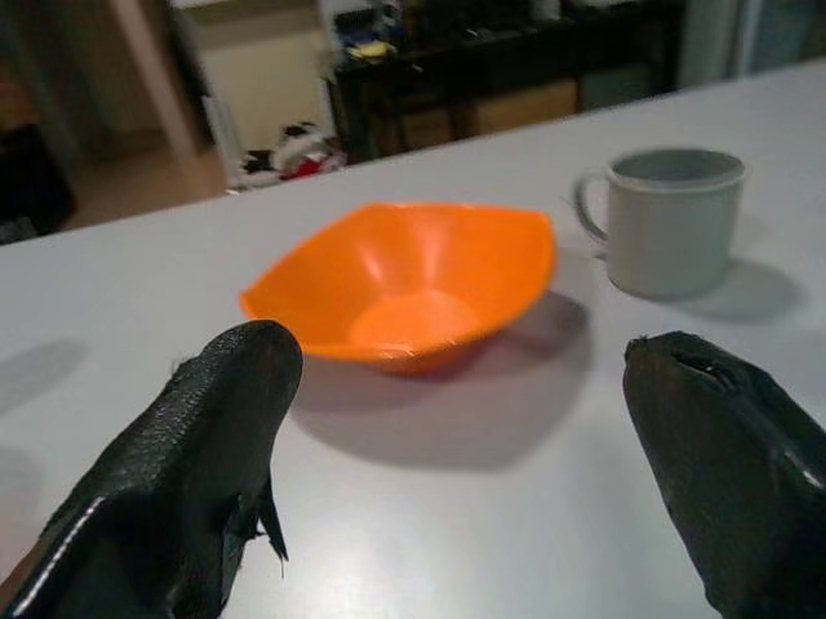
the grey mug grip opening (centimeters): 11
distance camera to the grey mug (centimeters): 32
